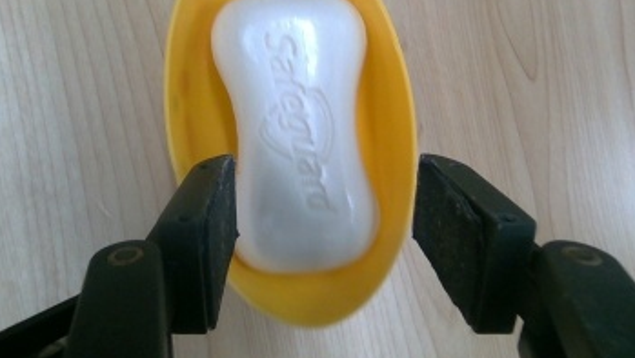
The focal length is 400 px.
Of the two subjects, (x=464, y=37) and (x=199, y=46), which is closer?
(x=199, y=46)

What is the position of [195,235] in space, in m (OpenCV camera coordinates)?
(-0.021, 0.010, 0.068)

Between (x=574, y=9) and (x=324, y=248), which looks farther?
(x=574, y=9)

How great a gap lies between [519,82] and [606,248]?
3.57 inches

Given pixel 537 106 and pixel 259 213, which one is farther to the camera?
pixel 537 106

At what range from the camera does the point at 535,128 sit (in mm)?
193

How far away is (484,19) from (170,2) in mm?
146

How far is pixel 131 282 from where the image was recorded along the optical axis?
0.06 meters

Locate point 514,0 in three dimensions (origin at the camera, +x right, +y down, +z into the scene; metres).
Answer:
(0.094, -0.086, 0.192)

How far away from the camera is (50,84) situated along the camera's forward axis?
0.529 ft

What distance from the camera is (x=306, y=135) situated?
118mm

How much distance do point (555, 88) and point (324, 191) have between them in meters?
0.14

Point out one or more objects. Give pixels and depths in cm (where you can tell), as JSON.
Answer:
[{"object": "yellow oval dish", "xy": [184, 84]}, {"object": "white Safeguard soap bar", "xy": [297, 126], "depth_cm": 11.8}]

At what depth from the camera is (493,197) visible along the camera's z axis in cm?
7.9

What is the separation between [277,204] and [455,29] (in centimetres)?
13.0

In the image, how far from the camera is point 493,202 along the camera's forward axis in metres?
0.08

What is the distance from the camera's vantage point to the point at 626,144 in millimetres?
200

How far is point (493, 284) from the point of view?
0.240 feet
